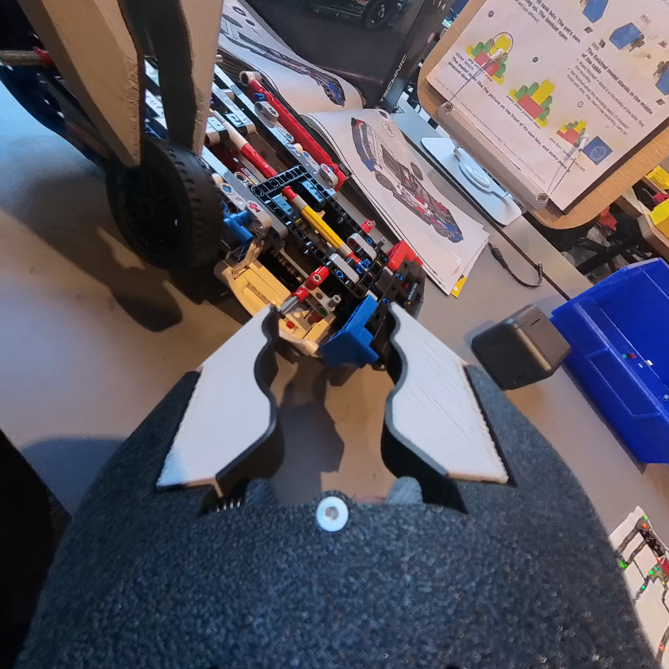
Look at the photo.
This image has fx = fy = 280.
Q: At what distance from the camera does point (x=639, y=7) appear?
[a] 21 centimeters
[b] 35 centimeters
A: b
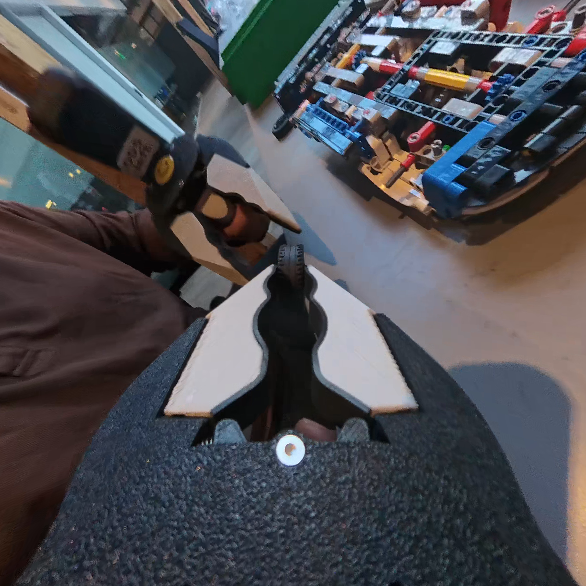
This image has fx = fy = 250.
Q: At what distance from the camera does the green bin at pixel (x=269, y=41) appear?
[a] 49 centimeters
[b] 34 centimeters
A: a
